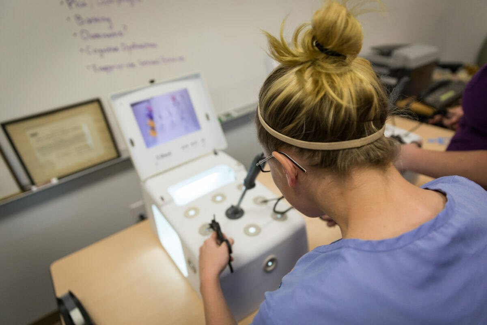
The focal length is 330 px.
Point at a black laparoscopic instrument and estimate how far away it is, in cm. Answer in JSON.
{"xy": [246, 186], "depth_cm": 75.4}
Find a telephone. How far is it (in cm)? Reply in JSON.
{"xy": [442, 94], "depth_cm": 139.5}
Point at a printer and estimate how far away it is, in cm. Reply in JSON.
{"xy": [404, 65], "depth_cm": 135.8}
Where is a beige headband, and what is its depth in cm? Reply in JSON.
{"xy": [321, 144], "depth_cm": 47.6}
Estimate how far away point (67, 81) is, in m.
0.900
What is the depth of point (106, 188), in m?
1.076
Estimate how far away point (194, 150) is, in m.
0.931
